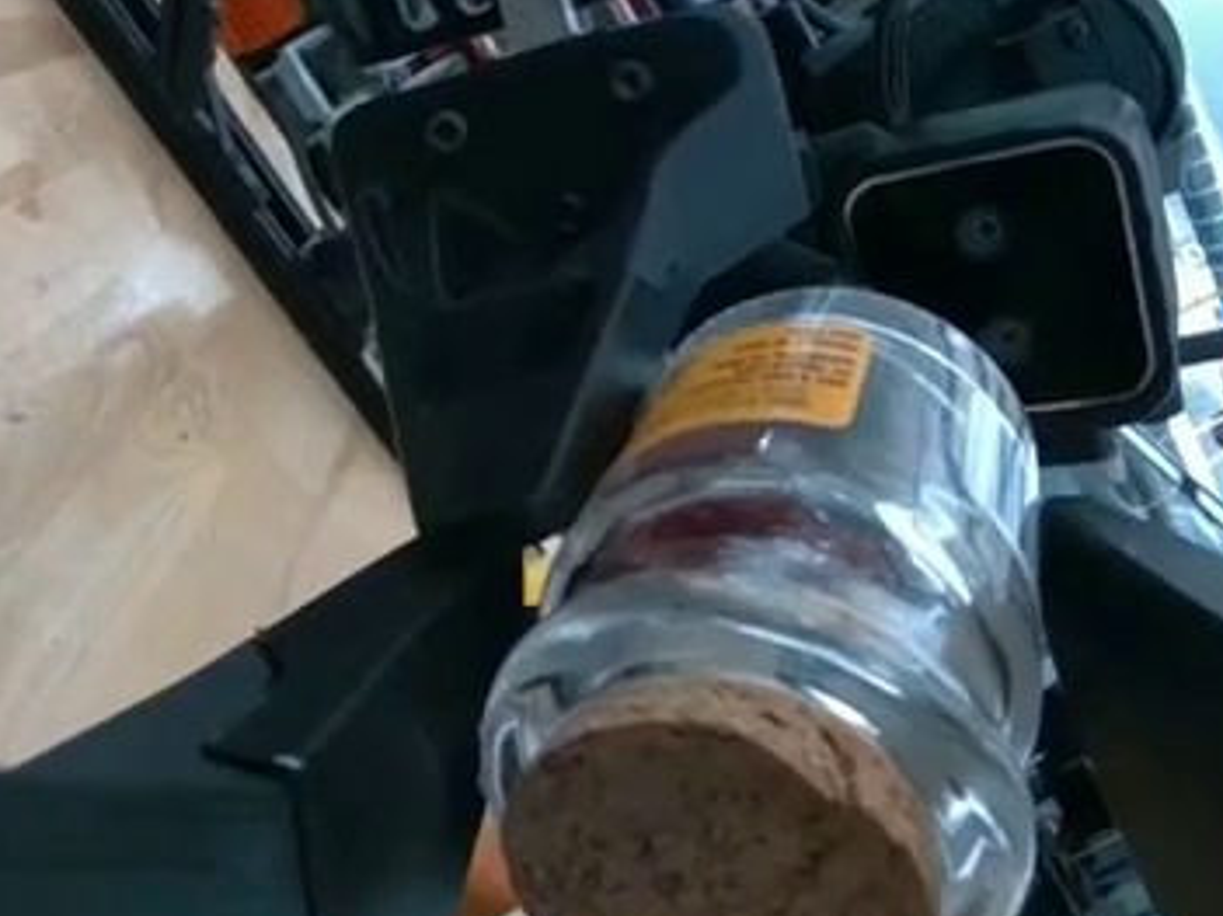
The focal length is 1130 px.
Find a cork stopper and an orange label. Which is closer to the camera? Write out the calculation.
Cork stopper: at (719, 830), depth ~ 6.4 cm
Orange label: at (782, 374), depth ~ 9.2 cm
Compare the depths: 6.4 < 9.2
Closer: cork stopper
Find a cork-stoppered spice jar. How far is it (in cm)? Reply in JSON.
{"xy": [768, 705], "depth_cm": 6.3}
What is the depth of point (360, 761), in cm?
6.7
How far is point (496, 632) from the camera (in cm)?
9.4
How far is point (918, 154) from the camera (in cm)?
17.9
